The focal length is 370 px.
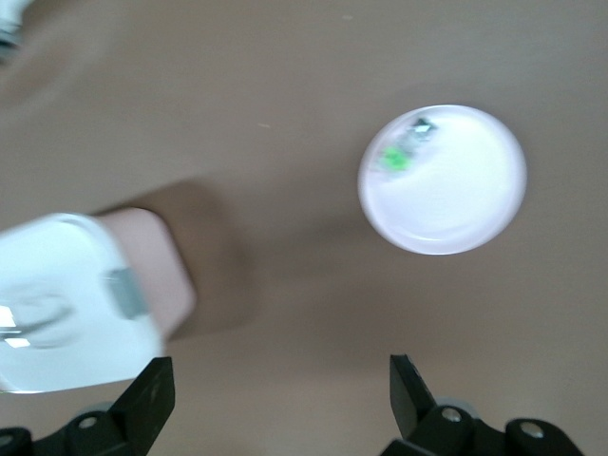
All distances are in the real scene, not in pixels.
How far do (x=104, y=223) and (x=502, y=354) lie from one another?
560 mm

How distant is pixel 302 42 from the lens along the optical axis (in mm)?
458

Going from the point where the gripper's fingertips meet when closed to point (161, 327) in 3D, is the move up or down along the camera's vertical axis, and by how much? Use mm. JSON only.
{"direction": "down", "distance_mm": 73}

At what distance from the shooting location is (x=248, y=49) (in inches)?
18.85

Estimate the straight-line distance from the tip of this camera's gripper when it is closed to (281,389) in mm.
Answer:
510

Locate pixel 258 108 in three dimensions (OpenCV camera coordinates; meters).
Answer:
(-0.064, -0.164, 0.498)

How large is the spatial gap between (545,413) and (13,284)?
766mm

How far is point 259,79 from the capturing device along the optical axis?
0.486 m

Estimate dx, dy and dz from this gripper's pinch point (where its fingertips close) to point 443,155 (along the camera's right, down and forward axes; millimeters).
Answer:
(178, -150, 283)

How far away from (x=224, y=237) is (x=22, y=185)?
400 mm

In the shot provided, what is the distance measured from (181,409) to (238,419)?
121 mm

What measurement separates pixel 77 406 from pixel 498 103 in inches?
38.04

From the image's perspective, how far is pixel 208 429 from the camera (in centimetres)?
70.3

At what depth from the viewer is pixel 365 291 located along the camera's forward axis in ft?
1.742

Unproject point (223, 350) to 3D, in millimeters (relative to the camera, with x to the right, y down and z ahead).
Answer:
(-143, 209, 635)

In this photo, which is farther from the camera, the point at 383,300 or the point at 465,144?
the point at 383,300

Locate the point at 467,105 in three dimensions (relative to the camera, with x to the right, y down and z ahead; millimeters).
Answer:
(189, -145, 428)

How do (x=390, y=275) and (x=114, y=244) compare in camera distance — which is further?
(x=390, y=275)

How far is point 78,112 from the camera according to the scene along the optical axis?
57.6cm

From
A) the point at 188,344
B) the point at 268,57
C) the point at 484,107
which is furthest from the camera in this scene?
the point at 188,344

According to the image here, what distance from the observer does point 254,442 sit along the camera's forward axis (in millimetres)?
679

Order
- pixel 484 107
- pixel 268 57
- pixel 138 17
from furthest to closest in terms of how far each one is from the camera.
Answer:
pixel 138 17 > pixel 268 57 > pixel 484 107

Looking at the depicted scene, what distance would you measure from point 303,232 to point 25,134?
19.96 inches

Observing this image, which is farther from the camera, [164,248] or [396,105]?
[164,248]

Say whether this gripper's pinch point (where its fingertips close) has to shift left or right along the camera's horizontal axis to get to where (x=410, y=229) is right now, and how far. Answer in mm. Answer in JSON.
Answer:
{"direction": "right", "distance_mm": 148}

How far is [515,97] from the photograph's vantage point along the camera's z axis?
1.356 feet

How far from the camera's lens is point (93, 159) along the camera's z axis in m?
0.594
